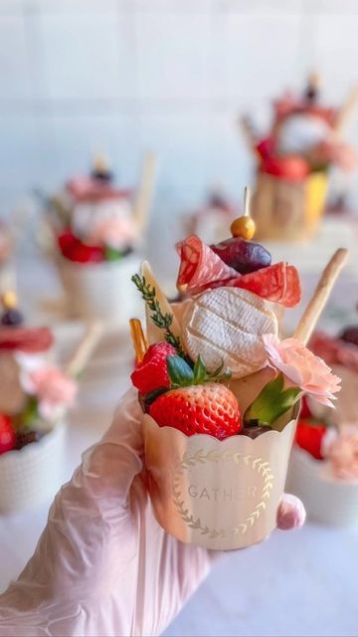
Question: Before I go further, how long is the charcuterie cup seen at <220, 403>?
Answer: approximately 0.149 m

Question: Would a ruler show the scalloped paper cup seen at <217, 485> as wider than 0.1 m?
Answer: no

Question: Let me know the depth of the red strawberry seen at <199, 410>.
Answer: approximately 0.479 m

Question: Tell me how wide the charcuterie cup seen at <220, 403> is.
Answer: approximately 0.088 m

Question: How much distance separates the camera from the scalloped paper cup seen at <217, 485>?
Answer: approximately 0.495 m

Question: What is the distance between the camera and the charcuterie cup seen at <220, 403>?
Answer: approximately 0.482 m

